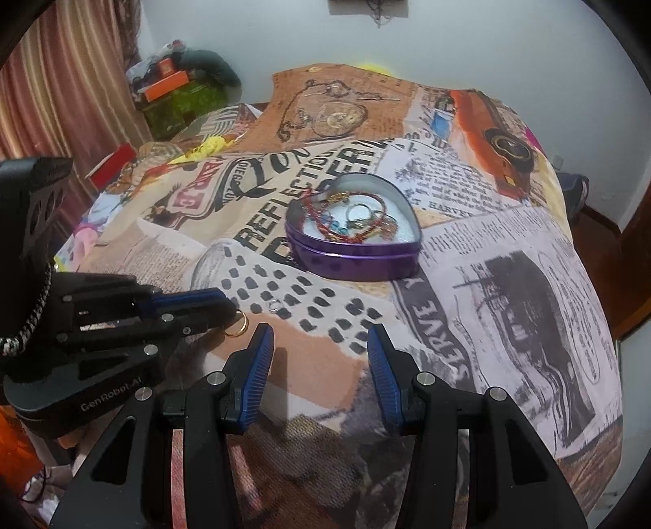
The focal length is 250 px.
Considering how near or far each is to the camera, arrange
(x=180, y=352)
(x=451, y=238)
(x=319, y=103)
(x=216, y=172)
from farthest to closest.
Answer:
(x=319, y=103), (x=216, y=172), (x=451, y=238), (x=180, y=352)

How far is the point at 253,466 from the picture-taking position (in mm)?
84

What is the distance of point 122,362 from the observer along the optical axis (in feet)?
0.26

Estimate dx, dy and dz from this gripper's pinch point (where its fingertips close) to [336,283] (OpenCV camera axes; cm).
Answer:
(1.3, -2.7, 5.0)

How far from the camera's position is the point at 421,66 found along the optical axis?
90.4 centimetres

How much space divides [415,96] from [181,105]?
1.32 metres

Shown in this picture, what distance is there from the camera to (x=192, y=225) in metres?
0.25

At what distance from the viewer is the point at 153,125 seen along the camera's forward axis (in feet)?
4.08

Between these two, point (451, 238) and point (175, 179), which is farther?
point (175, 179)

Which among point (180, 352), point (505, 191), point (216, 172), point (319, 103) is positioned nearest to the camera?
point (180, 352)

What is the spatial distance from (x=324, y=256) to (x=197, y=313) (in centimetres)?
8.9

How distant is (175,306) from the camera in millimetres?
128

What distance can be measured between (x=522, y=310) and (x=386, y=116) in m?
0.46

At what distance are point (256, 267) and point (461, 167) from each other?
10.66 inches

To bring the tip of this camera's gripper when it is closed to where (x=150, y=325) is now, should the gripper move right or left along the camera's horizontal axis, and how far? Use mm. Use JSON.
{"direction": "left", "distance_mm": 85}

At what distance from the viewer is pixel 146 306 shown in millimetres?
123

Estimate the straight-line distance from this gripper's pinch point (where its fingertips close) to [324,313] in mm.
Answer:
32

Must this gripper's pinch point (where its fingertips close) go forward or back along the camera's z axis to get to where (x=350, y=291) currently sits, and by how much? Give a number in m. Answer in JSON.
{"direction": "forward", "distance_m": 0.043}

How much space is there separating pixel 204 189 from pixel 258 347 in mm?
258

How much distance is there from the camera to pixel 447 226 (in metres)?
0.20

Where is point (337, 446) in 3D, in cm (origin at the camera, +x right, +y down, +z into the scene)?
(0.9, 8.0, 9.3)

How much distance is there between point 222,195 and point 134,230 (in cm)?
12.5

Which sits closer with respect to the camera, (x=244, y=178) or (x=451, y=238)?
(x=451, y=238)

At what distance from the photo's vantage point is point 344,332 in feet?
0.49

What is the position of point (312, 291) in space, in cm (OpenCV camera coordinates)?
(-0.3, 1.5, 17.3)

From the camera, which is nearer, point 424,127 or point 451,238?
point 451,238

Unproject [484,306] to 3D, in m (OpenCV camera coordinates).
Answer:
(0.119, 0.026, 0.149)
